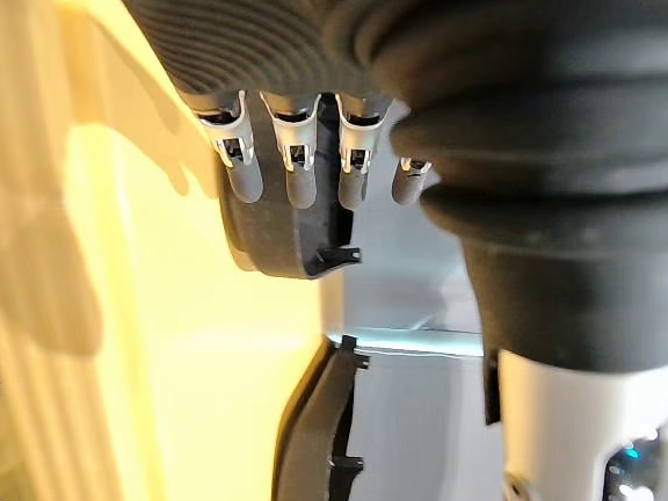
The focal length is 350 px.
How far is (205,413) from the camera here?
0.172 metres

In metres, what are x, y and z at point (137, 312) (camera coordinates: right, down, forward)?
(-0.070, 0.022, 0.124)

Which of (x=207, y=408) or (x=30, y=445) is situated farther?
(x=207, y=408)

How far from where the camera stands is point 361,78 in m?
0.081

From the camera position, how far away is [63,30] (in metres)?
0.095

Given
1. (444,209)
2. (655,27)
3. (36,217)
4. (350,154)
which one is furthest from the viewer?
(350,154)

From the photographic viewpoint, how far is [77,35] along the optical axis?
0.098 metres

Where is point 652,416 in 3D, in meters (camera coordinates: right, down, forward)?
(0.047, 0.025, 0.050)

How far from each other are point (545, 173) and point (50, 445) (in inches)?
6.99

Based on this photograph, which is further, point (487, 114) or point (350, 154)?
point (350, 154)

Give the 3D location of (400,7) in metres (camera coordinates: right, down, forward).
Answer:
(0.010, -0.036, 0.052)

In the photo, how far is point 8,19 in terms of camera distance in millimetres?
91

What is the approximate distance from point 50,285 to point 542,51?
138 millimetres

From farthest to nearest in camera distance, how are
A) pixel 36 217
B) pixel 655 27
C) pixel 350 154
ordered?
1. pixel 350 154
2. pixel 36 217
3. pixel 655 27

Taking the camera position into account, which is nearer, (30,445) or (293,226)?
(30,445)

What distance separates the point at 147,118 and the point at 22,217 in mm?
50

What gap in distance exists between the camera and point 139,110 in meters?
0.122

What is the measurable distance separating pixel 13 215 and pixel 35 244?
0.42 inches

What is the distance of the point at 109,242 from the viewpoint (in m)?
0.112

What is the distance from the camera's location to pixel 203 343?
0.169 meters

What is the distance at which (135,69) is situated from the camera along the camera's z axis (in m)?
0.119

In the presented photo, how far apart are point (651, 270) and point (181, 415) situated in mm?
167

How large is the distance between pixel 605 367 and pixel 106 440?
149mm
